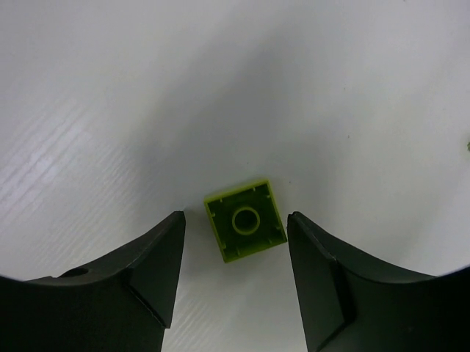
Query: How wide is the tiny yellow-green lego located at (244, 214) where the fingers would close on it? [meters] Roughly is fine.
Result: 0.03 m
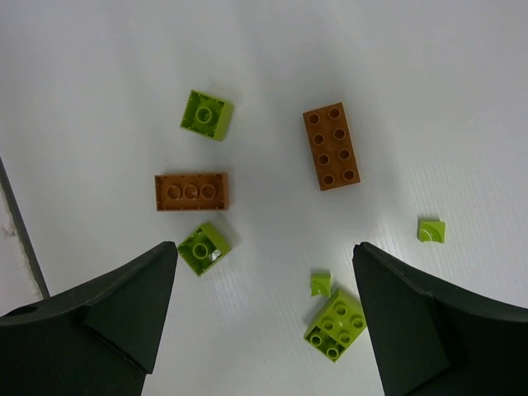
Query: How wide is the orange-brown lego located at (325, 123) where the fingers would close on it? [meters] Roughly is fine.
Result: 0.03 m
